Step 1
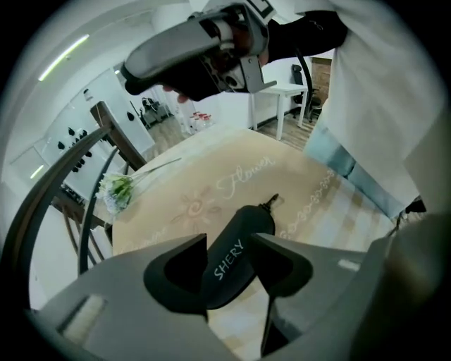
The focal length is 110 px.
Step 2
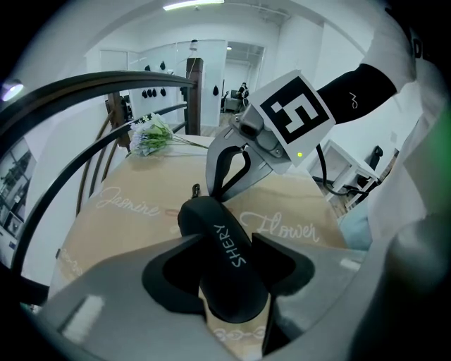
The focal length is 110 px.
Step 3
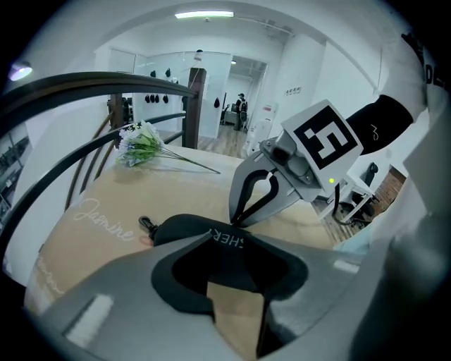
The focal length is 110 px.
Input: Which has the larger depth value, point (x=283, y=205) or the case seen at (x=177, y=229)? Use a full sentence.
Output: In this photo, of point (x=283, y=205) and the case seen at (x=177, y=229), the more distant one is point (x=283, y=205).
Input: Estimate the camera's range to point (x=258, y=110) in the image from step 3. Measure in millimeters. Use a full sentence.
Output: The range from the camera to point (x=258, y=110) in the image from step 3 is 2063 mm.
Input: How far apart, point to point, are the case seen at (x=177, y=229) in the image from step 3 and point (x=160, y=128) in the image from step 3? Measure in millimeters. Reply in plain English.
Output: Straight-line distance, the case seen at (x=177, y=229) in the image from step 3 to point (x=160, y=128) in the image from step 3: 3874 mm.
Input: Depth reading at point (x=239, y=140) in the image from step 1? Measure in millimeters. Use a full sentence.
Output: Judging by eye, point (x=239, y=140) in the image from step 1 is 354 mm from the camera.
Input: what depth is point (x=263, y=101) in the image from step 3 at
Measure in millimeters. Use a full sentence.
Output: Looking through the camera, point (x=263, y=101) in the image from step 3 is about 1873 mm away.
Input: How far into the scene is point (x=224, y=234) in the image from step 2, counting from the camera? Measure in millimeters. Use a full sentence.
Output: The camera sees point (x=224, y=234) in the image from step 2 at a depth of 99 mm.
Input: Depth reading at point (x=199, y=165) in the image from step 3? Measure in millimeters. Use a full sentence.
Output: Measured from the camera, point (x=199, y=165) in the image from step 3 is 299 mm away.
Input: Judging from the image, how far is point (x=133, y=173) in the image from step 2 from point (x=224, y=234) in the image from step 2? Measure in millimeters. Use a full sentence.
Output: The vector from point (x=133, y=173) in the image from step 2 to point (x=224, y=234) in the image from step 2 has a length of 265 mm.
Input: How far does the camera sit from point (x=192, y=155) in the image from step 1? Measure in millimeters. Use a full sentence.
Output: Judging by eye, point (x=192, y=155) in the image from step 1 is 353 mm from the camera.
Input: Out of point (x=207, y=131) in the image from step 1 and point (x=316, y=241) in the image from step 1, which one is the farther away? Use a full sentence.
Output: In terms of distance to the camera, between point (x=207, y=131) in the image from step 1 and point (x=316, y=241) in the image from step 1 the larger belongs to point (x=207, y=131) in the image from step 1.
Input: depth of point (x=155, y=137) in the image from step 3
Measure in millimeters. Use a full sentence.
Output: The z-distance from the camera to point (x=155, y=137) in the image from step 3 is 259 mm.
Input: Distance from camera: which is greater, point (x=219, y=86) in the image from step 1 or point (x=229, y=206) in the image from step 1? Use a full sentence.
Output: Given point (x=219, y=86) in the image from step 1 and point (x=229, y=206) in the image from step 1, the farther one from the lens is point (x=229, y=206) in the image from step 1.
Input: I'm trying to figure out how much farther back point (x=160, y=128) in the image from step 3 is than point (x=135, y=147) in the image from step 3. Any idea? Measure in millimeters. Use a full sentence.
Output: Depth-wise, point (x=160, y=128) in the image from step 3 exceeds point (x=135, y=147) in the image from step 3 by 2638 mm.
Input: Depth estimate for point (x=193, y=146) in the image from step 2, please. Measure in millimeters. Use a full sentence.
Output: Along the camera's viewing axis, point (x=193, y=146) in the image from step 2 is 331 mm out.
